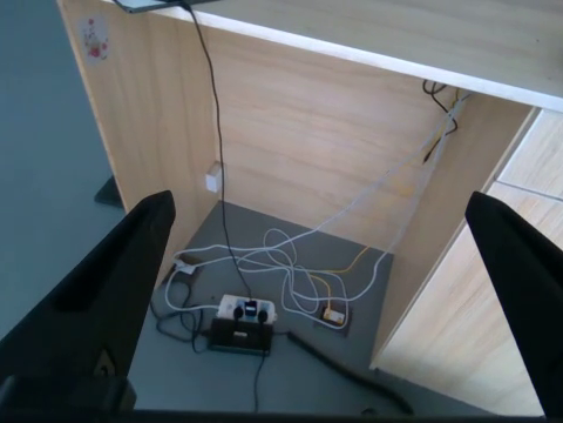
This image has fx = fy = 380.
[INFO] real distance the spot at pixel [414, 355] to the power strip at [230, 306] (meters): 0.577
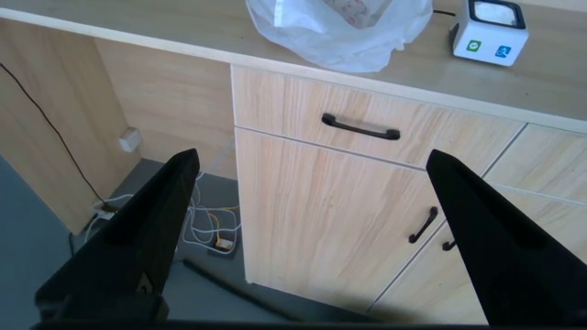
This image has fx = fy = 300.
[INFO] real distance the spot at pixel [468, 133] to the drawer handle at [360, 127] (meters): 0.162
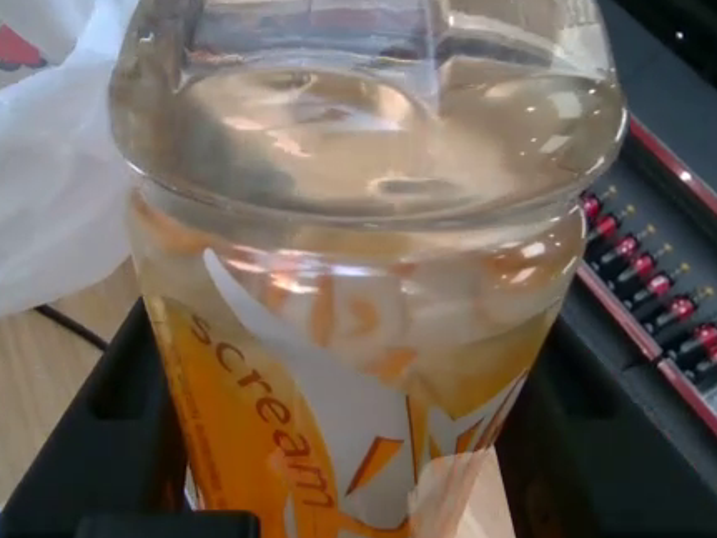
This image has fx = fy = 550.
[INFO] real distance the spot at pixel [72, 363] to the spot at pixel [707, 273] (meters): 1.731
